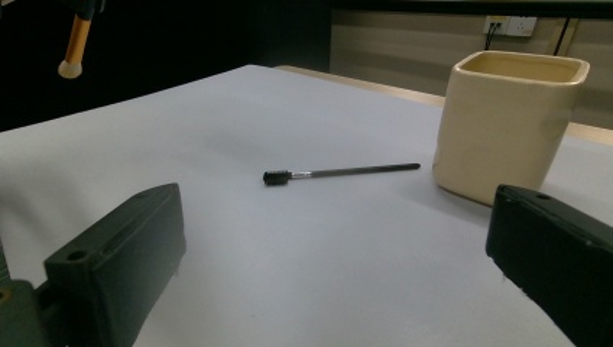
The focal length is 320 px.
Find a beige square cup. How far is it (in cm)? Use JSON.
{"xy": [511, 122], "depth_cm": 22.2}
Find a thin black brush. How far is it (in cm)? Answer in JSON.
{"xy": [340, 172], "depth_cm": 32.3}
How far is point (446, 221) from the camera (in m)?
0.26
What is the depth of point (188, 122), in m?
0.46
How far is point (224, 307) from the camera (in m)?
0.20
